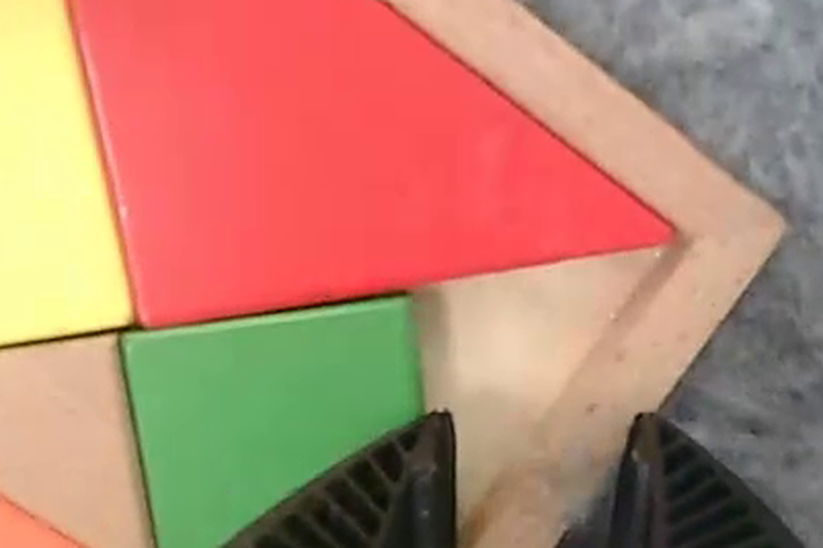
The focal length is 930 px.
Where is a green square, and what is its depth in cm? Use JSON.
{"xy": [267, 421], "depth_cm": 12.0}
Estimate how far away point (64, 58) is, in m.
0.11
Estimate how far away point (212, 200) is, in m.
0.11
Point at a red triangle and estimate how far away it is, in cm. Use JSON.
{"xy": [308, 113], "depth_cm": 11.5}
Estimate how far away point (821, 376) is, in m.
0.14
